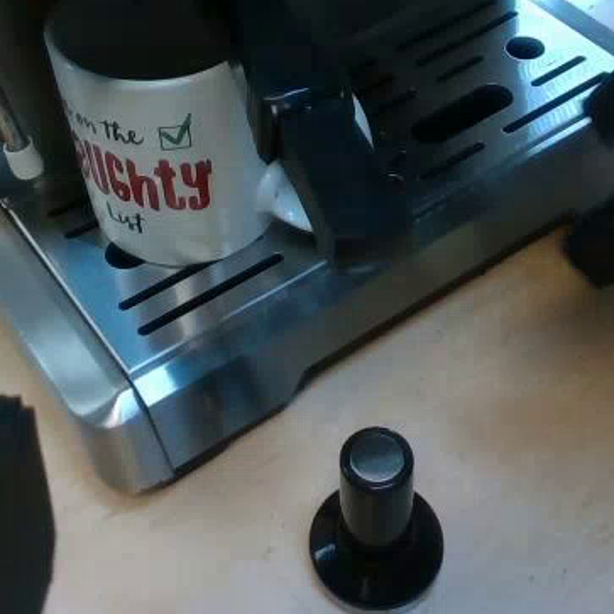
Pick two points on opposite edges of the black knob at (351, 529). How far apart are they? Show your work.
True size ≈ 4.6 cm
Endpoints: (310, 545), (426, 502)
Size in pixels = √((426 − 310)² + (545 − 502)²) = 124 px
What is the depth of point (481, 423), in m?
0.422
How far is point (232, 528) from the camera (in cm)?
39.3
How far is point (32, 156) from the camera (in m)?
0.409
